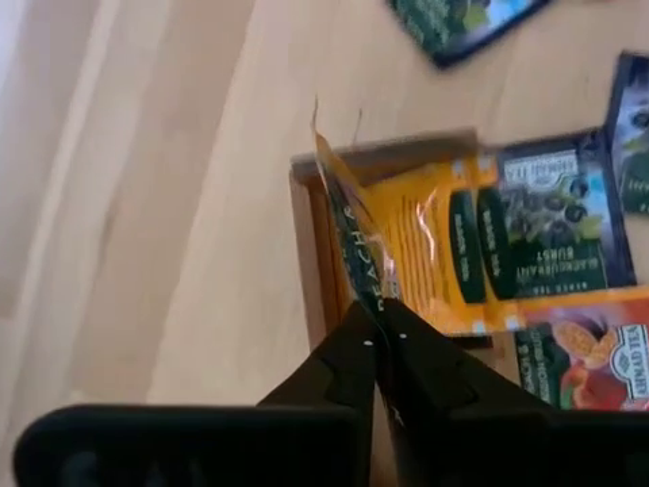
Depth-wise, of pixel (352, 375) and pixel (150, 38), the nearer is pixel (352, 375).
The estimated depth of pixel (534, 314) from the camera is 20.1 cm.
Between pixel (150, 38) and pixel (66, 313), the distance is 16.3 cm.
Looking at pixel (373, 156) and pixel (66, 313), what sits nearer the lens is pixel (373, 156).
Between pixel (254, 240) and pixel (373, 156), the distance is 9.2 cm.
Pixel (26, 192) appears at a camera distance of 26.0 cm.
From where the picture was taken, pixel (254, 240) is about 23.2 cm away.
